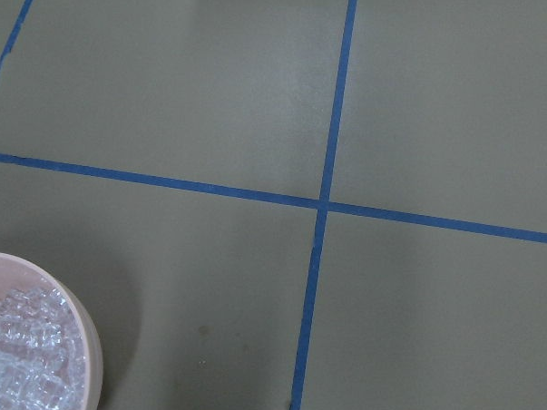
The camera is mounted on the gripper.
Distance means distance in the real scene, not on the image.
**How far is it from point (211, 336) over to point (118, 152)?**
22.2 centimeters

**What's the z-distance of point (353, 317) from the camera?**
40.3 centimeters

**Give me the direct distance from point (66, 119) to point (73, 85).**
4.4 centimeters

